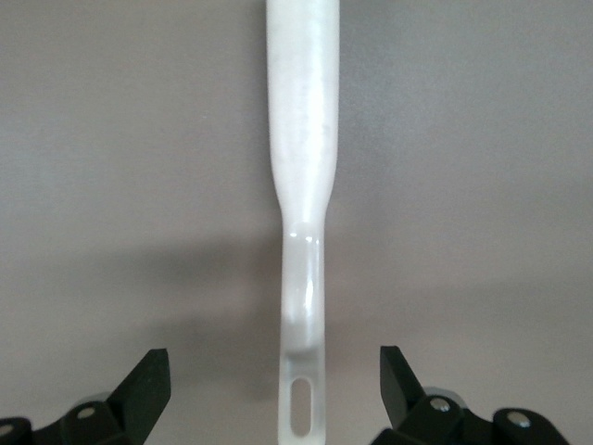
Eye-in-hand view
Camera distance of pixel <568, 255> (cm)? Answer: 25.2 cm
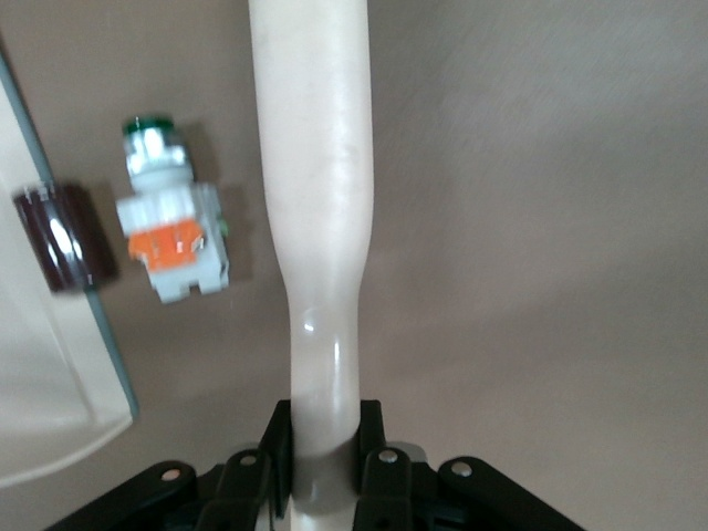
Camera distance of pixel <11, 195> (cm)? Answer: 19.5 cm
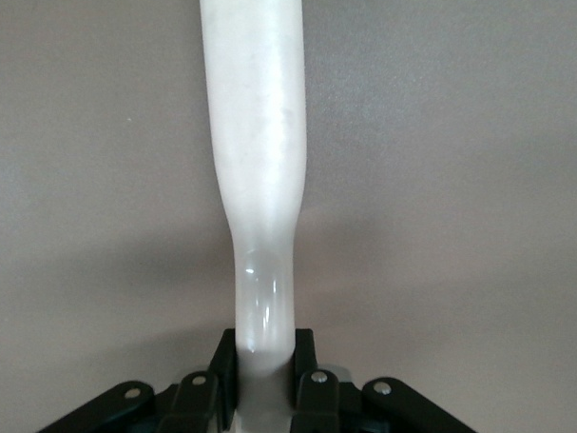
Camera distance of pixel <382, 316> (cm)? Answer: 20.2 cm
